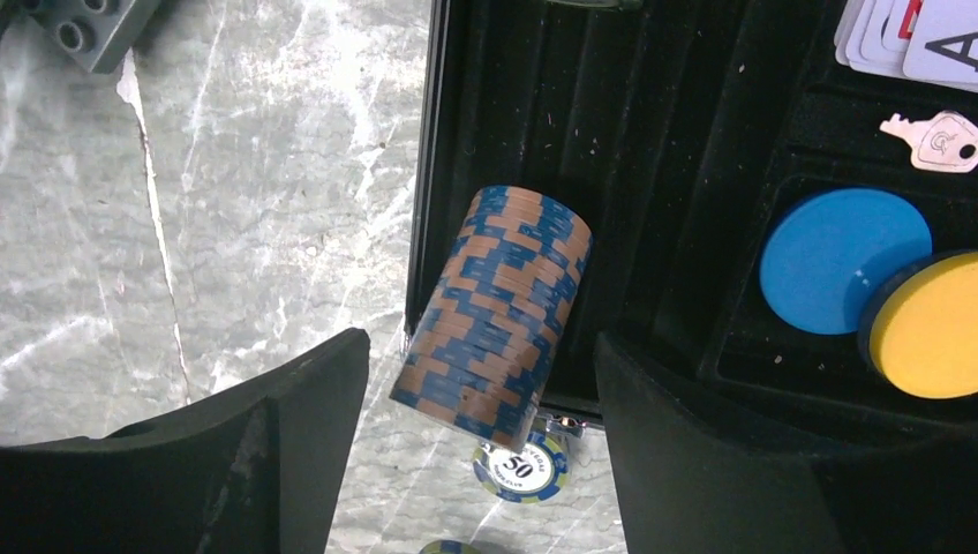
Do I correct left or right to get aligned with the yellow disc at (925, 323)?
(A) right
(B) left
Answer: A
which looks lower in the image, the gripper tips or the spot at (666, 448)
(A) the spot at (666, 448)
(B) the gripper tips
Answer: A
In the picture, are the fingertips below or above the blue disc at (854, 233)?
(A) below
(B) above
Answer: A
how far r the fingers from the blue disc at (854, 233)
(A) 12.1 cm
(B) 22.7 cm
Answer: A
